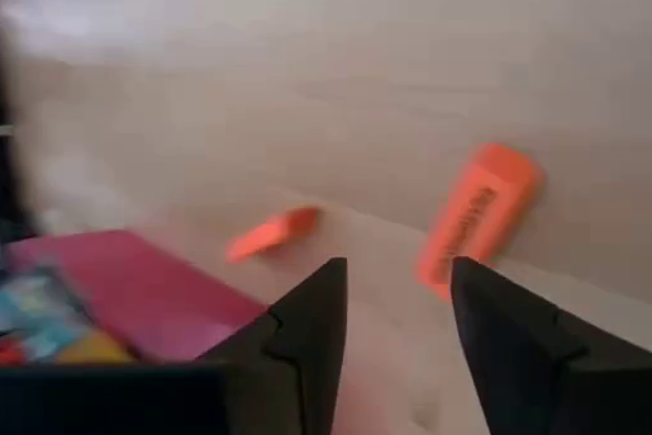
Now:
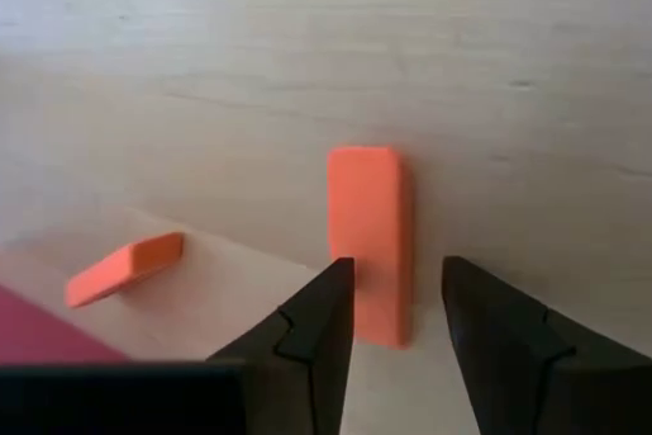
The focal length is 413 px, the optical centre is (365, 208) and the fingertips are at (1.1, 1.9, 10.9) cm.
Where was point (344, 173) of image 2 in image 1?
[480, 174]
